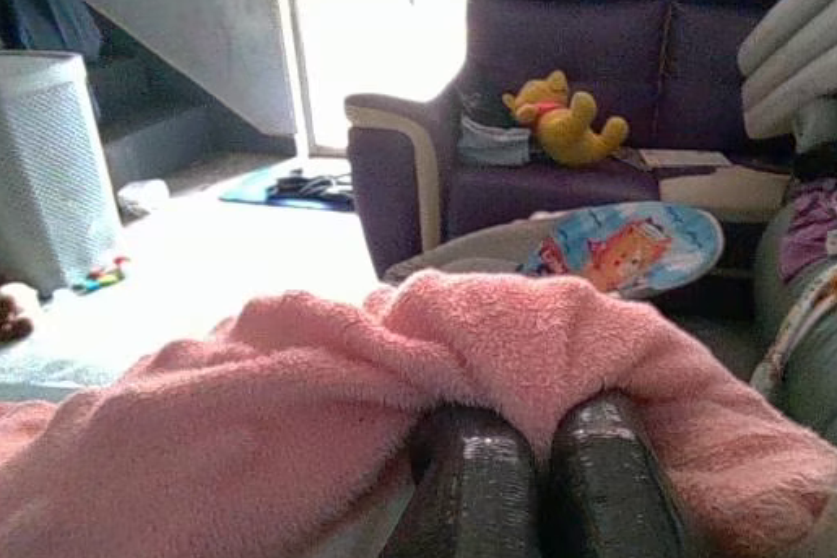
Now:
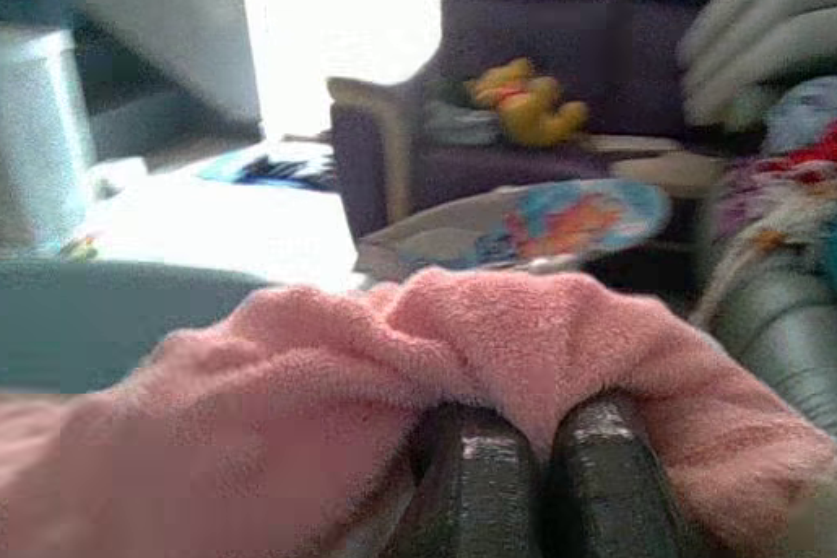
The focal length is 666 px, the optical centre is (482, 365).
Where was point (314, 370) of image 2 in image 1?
moved
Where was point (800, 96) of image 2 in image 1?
out of view
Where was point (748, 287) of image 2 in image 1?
[828, 340]
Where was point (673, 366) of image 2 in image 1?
moved
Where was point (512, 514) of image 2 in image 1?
on the gripper
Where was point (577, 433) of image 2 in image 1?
on the gripper
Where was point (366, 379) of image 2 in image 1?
moved
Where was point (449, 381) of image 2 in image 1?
moved
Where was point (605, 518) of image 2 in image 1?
on the gripper
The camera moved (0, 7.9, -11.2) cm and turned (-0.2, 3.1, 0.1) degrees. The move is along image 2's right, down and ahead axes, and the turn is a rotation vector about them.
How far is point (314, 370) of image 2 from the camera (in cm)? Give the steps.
Same point in image 1: it moved, so can't triangulate
Estimated depth ≈ 9.5 cm
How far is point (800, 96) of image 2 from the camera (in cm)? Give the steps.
Same point in image 1: out of view, so can't triangulate
Estimated depth ≈ 113.3 cm
